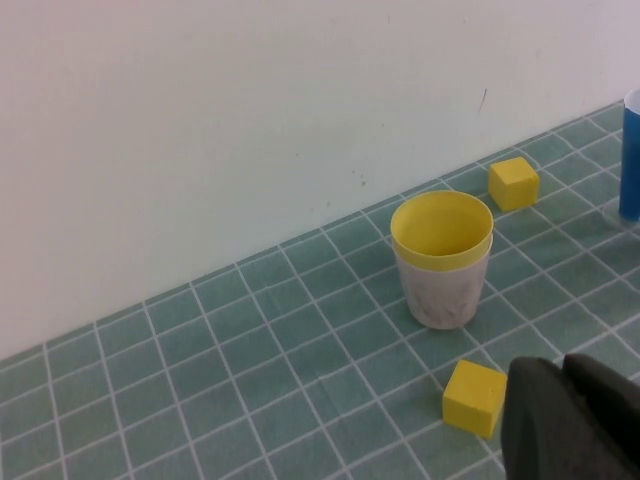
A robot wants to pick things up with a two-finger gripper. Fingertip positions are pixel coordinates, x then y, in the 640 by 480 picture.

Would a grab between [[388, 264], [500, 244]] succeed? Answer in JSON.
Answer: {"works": true}

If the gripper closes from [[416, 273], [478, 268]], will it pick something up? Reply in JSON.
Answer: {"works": false, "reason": "too_narrow"}

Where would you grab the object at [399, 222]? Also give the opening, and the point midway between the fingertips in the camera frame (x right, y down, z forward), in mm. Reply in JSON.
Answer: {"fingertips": [[385, 249], [499, 245]], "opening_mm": 90, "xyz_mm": [97, 1, 495]}

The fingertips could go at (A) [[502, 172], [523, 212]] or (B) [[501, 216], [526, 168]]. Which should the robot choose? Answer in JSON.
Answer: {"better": "A", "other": "blocked"}

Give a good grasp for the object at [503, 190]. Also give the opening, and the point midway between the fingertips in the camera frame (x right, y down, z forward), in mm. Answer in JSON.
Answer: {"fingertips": [[482, 208], [544, 176]], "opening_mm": 82, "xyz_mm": [200, -57, 636]}

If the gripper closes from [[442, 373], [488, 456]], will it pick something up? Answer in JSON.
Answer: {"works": true}

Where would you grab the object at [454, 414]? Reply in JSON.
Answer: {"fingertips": [[437, 393], [514, 422]]}

